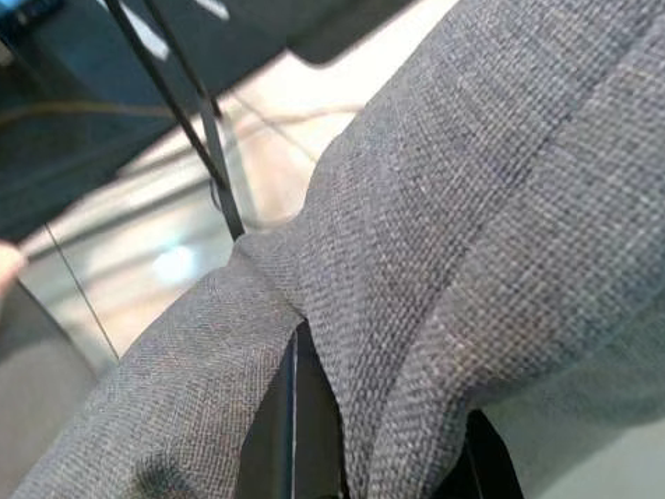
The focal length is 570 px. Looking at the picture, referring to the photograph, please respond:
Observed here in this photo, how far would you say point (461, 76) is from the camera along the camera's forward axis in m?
0.074

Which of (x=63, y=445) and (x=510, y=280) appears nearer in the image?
(x=510, y=280)

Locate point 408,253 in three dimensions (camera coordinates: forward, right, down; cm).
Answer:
(7.1, 0.9, 0.1)

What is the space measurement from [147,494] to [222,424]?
18 mm

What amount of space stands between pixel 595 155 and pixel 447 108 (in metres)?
0.019

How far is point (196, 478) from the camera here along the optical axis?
0.101 metres

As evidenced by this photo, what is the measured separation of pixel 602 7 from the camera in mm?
66

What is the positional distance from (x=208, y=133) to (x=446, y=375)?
1.125m

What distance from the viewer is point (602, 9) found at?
0.218 ft

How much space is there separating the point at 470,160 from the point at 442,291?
1.6 cm

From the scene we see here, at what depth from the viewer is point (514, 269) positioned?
0.206 ft

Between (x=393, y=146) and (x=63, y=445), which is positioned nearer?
(x=393, y=146)

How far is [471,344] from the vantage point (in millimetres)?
63

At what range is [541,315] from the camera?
61mm

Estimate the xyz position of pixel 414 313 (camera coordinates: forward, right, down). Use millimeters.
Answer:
(69, 10, 8)

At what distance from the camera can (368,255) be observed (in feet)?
0.250

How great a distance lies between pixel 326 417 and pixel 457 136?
4.0cm

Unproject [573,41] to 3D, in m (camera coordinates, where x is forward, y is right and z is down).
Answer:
(0.067, 0.028, -0.024)

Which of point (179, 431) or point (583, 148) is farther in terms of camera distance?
point (179, 431)

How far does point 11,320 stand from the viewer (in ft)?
2.341

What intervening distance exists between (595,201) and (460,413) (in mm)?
27
